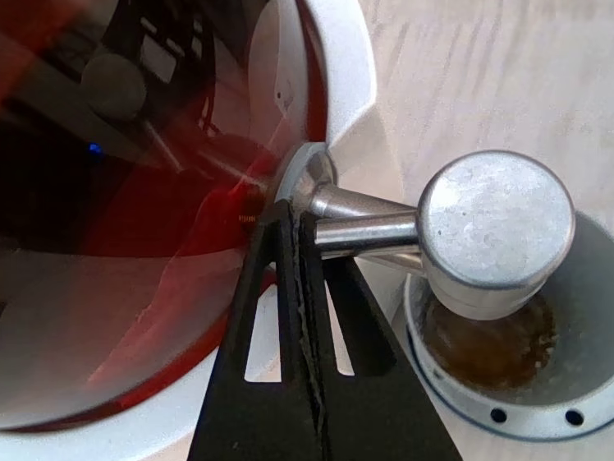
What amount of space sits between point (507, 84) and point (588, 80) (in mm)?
48

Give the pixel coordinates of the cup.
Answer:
[607, 309]

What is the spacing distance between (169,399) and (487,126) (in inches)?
12.25

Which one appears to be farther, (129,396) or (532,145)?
(532,145)

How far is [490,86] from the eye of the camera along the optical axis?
1.254ft

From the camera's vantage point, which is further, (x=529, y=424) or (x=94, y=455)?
(x=529, y=424)

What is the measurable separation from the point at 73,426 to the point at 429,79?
13.34 inches

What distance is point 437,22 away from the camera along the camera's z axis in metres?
0.40

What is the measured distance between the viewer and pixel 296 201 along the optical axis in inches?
4.87

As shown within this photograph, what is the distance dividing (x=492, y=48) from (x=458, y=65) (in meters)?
0.02

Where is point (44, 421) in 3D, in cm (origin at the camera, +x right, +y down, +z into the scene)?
(-7.0, 5.1, 13.4)

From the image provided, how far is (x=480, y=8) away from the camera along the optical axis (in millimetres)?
396

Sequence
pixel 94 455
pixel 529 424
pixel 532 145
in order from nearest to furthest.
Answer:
pixel 94 455 → pixel 529 424 → pixel 532 145

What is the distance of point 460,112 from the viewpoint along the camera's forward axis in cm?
38.3

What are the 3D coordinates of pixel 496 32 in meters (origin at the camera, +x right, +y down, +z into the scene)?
(0.129, -0.137, 0.389)

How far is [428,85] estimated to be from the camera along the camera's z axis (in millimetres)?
393

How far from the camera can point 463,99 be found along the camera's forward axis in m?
0.39

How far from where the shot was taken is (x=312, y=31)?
15.2 cm
